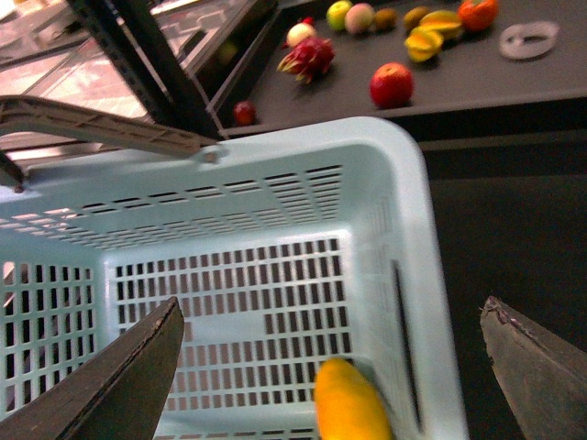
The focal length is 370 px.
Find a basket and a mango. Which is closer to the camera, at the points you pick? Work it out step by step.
Basket: at (275, 156), depth ≈ 21.5 cm
Mango: at (348, 405), depth ≈ 29.9 cm
Comparison: 21.5 < 29.9
Closer to the camera: basket
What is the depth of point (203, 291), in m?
0.411
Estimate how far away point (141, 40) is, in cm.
66.0
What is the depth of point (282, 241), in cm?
40.1
